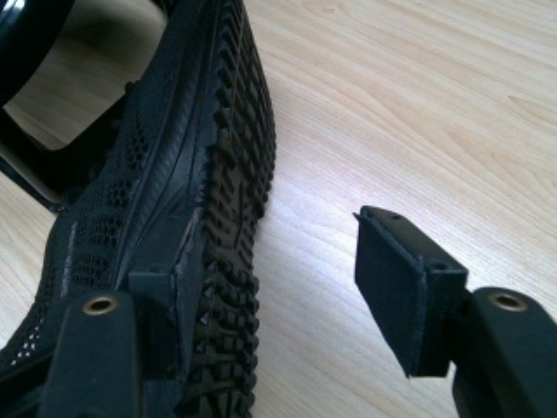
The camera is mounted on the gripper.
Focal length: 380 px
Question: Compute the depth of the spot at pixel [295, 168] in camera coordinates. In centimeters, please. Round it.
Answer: 25 cm

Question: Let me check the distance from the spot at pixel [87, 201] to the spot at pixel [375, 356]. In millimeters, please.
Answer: 163 mm

